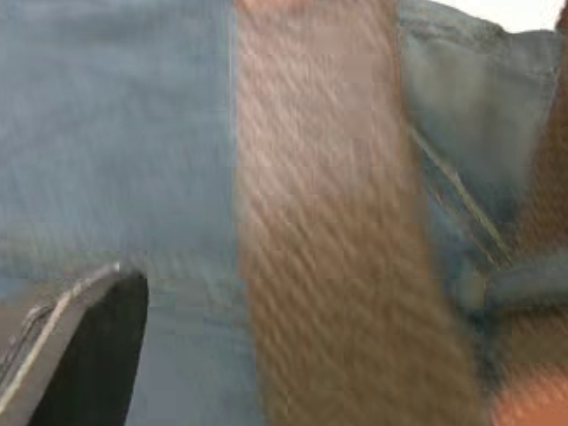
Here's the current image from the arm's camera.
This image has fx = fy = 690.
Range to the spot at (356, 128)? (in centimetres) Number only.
11.4
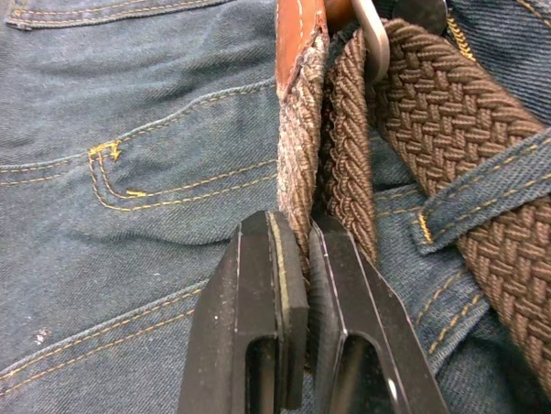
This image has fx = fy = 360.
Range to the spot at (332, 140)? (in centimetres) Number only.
9.1
